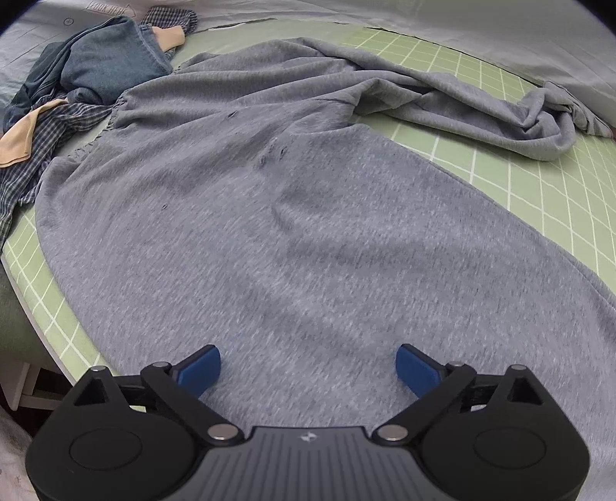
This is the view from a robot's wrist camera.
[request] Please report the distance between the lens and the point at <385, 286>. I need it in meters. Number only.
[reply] 0.171
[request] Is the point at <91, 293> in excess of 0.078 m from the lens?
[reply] yes
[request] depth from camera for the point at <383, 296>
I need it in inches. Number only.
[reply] 6.6
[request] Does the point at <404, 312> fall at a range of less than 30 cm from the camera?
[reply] yes
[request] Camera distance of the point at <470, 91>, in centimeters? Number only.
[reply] 21.6
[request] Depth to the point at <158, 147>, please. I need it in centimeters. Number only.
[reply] 23.1
